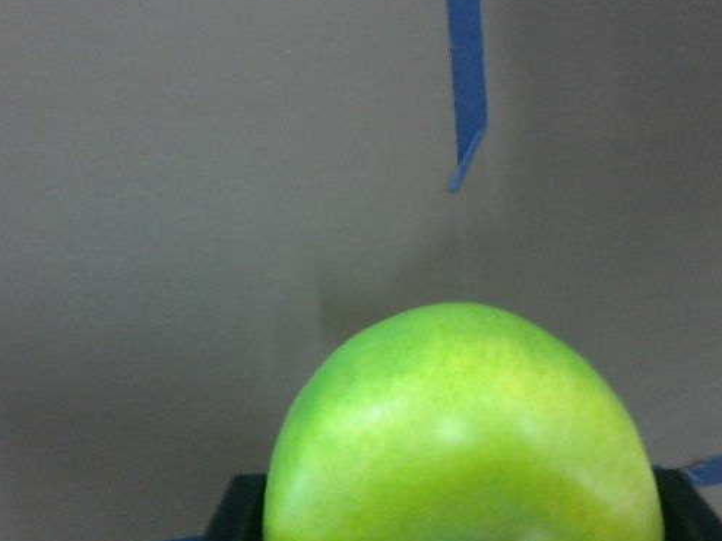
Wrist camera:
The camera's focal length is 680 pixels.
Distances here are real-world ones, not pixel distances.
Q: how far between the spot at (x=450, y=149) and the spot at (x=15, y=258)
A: roughly 126 mm
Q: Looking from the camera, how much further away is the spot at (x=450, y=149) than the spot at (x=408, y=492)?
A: I'd say 74 mm.
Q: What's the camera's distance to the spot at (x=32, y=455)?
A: Approximately 201 mm.
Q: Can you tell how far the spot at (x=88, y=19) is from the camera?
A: The spot at (x=88, y=19) sits about 186 mm away.
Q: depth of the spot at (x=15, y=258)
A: Estimated at 193 mm.
